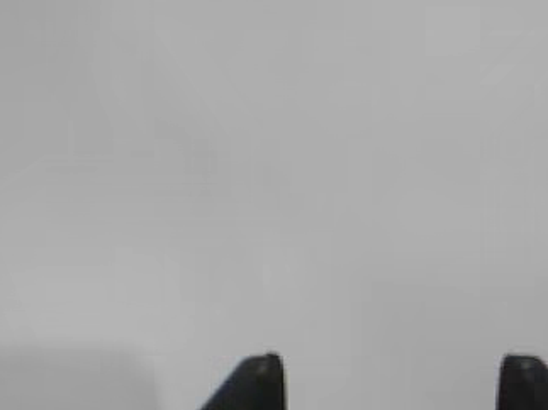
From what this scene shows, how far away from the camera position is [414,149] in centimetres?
33.1

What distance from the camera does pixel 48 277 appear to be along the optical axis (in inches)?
12.97

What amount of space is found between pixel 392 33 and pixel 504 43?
4.8cm

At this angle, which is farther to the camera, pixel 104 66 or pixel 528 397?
pixel 104 66

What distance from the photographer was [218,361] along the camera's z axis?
30.7 centimetres

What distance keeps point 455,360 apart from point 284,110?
0.124 m

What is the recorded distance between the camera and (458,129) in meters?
0.332

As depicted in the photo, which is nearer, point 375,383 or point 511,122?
point 375,383

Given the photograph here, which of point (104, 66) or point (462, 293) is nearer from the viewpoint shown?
point (462, 293)

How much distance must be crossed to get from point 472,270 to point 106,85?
17.2cm

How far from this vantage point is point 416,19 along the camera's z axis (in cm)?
35.7

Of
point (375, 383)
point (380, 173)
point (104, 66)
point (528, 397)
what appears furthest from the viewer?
point (104, 66)

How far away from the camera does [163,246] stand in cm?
32.8

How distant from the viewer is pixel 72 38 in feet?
1.232

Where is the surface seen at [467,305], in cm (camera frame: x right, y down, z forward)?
(7.1, 3.7, 30.2)

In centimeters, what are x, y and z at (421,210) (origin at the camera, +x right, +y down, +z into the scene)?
(5.7, 0.2, 32.0)

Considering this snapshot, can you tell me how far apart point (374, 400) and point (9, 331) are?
0.447 feet

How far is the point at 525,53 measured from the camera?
1.124 ft

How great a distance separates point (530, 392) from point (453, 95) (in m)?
0.252

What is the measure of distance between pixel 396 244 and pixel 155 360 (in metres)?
0.098

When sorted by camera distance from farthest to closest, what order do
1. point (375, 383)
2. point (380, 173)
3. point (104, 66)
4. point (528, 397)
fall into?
point (104, 66), point (380, 173), point (375, 383), point (528, 397)

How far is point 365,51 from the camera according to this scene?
13.91 inches

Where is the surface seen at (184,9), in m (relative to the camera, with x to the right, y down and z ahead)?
(-0.039, -0.086, 0.374)
